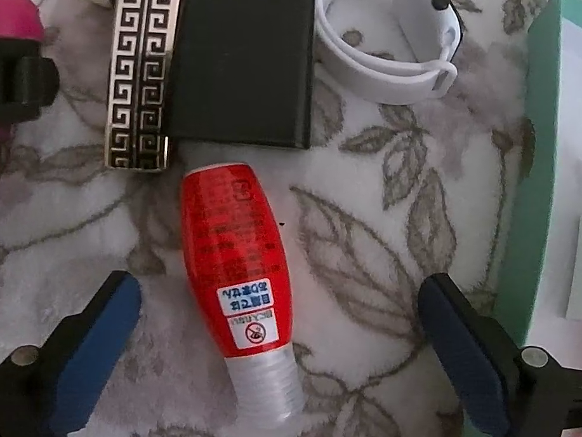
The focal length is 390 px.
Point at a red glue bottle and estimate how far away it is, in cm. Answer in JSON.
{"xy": [237, 246], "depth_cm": 10.0}
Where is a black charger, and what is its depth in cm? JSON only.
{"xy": [245, 58], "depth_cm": 10.0}
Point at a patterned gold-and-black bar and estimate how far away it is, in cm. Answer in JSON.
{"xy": [145, 50], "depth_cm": 10.7}
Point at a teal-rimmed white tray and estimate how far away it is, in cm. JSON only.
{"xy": [548, 74], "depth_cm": 11.2}
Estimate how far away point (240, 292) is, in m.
0.097
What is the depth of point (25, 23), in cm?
11.2
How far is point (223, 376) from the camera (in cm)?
10.7
